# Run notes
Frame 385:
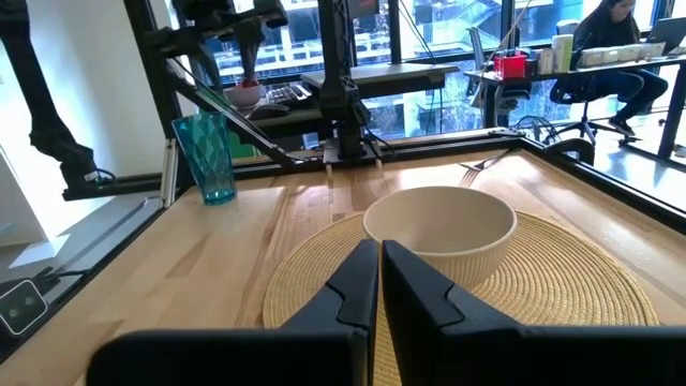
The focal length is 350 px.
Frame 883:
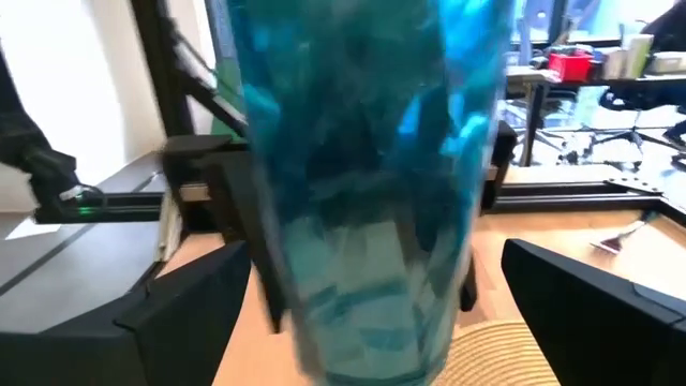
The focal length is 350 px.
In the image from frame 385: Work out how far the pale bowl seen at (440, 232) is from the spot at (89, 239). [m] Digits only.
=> 3.167
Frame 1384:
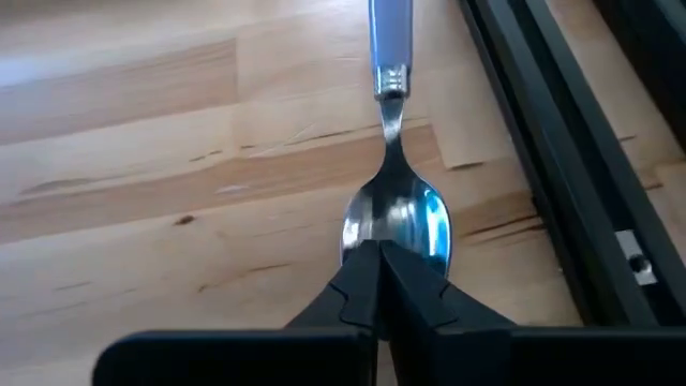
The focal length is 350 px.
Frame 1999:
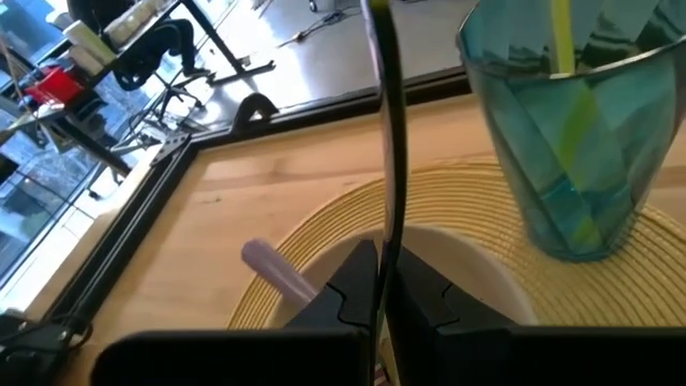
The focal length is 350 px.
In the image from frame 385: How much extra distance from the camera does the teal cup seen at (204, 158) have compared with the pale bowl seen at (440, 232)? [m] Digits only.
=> 0.215
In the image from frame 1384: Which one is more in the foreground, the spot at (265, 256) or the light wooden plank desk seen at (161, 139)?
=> spot at (265, 256)
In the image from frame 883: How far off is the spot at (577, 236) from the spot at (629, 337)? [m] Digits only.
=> 0.498
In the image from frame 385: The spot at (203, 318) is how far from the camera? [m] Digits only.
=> 0.359
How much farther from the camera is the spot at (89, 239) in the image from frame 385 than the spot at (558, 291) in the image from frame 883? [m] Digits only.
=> 2.619
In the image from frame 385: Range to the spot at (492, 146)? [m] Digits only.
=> 0.758
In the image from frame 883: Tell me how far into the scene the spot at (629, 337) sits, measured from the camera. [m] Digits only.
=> 0.065
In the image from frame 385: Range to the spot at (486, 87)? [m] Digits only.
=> 2.565
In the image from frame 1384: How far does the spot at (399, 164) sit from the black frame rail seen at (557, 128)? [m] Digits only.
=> 0.054
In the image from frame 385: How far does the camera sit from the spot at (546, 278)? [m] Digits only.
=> 0.355
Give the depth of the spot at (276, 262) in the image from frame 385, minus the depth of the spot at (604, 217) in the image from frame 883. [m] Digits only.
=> -0.085
